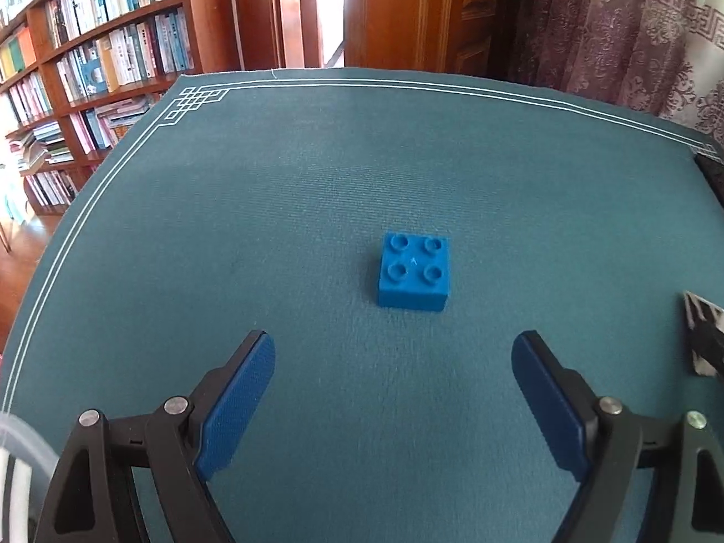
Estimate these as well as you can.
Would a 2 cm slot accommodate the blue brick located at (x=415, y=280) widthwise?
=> no
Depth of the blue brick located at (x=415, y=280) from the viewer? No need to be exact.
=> 15 cm
